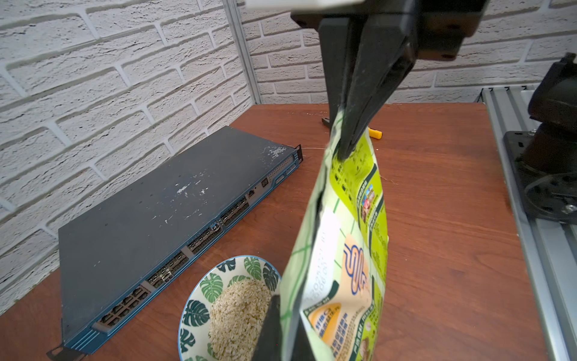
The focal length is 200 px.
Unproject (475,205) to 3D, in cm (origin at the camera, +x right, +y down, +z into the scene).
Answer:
(29.2, 2.7, 30.7)

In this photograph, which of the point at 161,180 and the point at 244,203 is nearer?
the point at 244,203

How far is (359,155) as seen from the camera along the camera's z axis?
0.14m

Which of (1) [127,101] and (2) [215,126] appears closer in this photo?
(1) [127,101]

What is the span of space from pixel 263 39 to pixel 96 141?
550 millimetres

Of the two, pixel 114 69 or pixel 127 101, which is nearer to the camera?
pixel 114 69

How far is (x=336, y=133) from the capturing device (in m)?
0.12

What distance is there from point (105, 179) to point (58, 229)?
12.4 centimetres

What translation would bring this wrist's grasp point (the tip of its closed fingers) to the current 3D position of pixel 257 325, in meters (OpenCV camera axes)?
(-0.032, 0.103, 0.143)

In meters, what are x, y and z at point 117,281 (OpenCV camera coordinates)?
(-0.244, 0.131, 0.296)

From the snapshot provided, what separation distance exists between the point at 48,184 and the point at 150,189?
17.3 cm

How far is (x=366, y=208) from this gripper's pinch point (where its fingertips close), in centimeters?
9.0

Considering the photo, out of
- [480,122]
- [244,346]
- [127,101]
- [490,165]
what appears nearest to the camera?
[244,346]

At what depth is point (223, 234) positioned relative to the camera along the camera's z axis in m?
0.36

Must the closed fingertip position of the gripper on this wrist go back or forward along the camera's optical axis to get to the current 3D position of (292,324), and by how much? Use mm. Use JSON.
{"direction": "back", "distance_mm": 23}

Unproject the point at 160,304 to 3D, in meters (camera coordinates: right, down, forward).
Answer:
(-0.186, 0.166, 0.302)

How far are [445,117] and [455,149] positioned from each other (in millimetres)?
132

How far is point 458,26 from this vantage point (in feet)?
0.38

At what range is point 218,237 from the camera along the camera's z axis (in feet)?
1.17

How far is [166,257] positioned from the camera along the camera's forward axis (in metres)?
0.31

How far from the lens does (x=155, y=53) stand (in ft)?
1.68

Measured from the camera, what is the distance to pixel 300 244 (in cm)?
8.9

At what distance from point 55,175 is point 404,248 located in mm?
643

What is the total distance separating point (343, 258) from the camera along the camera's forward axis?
101mm

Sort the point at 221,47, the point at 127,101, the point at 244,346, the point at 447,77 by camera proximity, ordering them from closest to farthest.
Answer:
the point at 244,346, the point at 127,101, the point at 447,77, the point at 221,47

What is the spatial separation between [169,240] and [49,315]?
23.0cm

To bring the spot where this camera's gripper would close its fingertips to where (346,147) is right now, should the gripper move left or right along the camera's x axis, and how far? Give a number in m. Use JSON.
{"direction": "right", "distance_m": 0.037}
